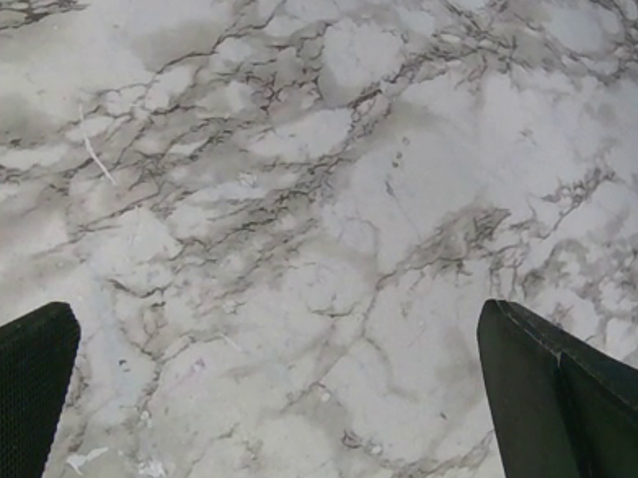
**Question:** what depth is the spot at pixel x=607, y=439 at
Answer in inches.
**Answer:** 3.6 in

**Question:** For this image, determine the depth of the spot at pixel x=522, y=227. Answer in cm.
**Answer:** 50.2 cm

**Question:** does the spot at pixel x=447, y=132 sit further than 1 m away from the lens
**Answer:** no

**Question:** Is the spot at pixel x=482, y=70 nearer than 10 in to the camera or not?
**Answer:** no

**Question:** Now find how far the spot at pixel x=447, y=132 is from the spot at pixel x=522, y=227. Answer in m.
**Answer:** 0.091 m

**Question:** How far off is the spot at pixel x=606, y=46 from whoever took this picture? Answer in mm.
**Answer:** 608 mm

